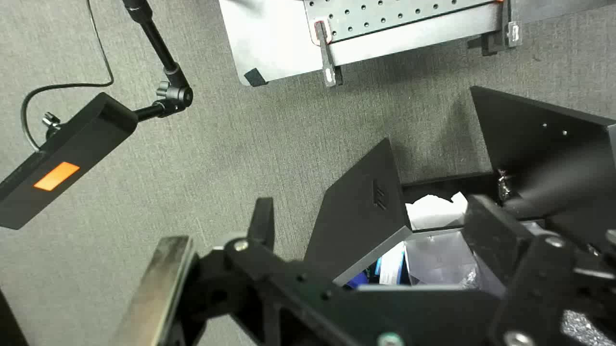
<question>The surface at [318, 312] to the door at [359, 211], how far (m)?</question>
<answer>0.85 m</answer>
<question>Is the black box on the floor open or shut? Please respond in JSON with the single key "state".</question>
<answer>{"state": "open"}</answer>
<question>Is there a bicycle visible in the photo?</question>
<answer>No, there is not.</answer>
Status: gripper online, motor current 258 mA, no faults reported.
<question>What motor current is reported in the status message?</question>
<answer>258 mA</answer>
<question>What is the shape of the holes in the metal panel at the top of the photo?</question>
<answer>Round</answer>
